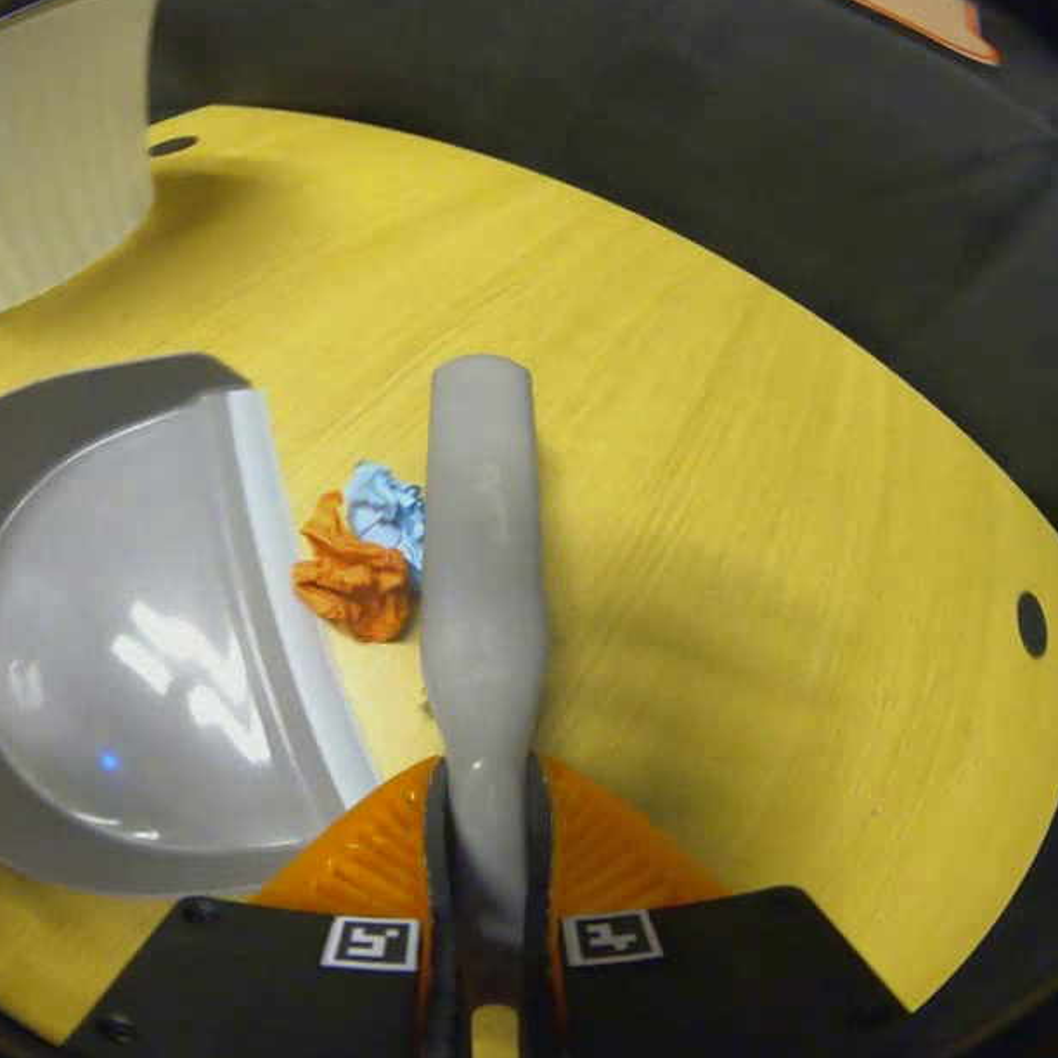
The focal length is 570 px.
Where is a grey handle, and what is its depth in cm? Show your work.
Location: (487, 631)
Edges: (421, 651), (548, 651)
Apparent size = 548 - 421 = 127 px
Real size ≈ 2.8 cm
Depth = focal length × real size / apparent size = 570 × 2.8 / 127 = 12.6 cm
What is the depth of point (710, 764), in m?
0.202
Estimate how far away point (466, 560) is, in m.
0.131
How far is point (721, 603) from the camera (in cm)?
22.7
